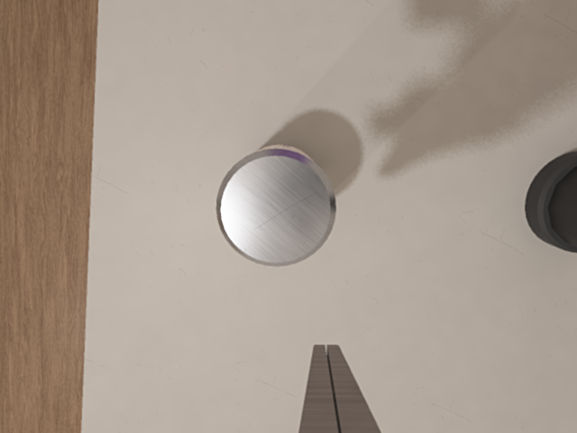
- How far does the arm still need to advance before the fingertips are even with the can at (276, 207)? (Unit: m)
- 0.084 m
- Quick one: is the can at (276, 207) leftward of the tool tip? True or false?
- true
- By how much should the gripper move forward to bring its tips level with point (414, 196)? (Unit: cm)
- 19.8 cm
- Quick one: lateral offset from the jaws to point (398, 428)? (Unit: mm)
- 97 mm to the right
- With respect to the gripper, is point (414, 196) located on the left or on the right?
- right
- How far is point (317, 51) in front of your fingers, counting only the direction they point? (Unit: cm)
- 19.1 cm
